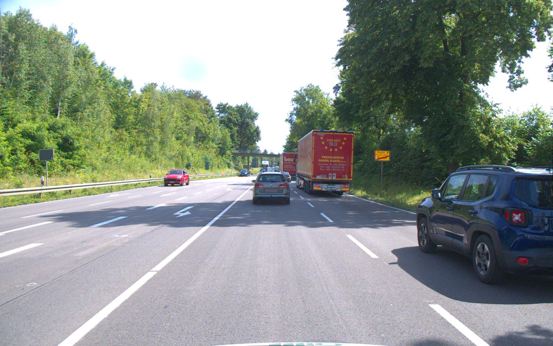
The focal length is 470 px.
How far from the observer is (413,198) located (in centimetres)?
2756

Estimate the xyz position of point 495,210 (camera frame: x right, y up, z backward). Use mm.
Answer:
(3053, -543, -6631)

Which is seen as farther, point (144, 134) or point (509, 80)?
point (144, 134)

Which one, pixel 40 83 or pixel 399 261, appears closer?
pixel 399 261

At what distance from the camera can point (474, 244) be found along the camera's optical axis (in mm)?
7203

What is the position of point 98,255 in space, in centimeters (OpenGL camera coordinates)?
(-337, -149, -859)

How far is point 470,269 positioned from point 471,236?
0.72 meters

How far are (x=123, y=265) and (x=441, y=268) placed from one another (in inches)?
206

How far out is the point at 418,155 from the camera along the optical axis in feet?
113

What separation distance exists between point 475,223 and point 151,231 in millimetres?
8050

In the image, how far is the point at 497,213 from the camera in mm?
6434

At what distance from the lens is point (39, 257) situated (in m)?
8.45

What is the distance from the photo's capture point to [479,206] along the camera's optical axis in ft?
23.3

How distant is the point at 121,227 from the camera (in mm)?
13205

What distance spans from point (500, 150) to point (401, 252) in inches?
567

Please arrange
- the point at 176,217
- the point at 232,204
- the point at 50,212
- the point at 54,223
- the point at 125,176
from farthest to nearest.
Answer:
the point at 125,176 > the point at 232,204 > the point at 50,212 > the point at 176,217 > the point at 54,223

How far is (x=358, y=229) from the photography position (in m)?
12.5

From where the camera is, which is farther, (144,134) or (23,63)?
(144,134)

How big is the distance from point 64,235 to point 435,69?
17056 mm

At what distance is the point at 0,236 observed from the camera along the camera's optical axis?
1162 cm

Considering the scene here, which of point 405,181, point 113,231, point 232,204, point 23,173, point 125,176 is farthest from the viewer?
point 125,176

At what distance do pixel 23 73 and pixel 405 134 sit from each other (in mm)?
31581

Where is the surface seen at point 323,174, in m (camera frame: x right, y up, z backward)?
(2.56, -0.26, -28.37)
